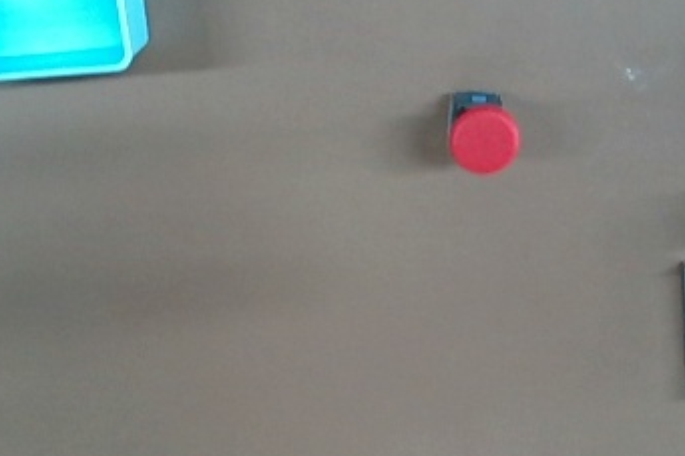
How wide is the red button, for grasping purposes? 0.038 metres
